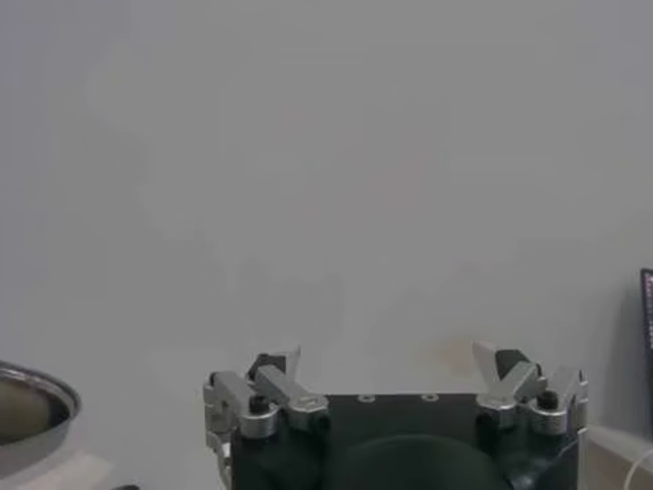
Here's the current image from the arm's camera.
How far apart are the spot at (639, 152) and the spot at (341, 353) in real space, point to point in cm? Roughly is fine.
61 centimetres.

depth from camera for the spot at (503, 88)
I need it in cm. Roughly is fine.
71 centimetres.

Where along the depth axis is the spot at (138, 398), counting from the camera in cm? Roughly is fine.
69 centimetres.

